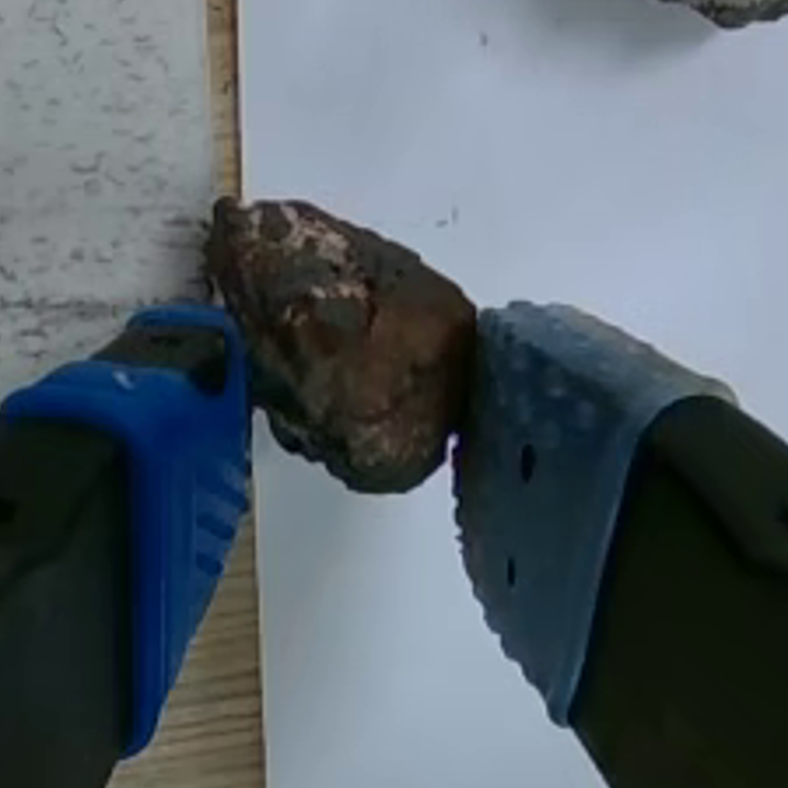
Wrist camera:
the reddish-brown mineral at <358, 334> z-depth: 127 mm
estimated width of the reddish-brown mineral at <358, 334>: 26 mm
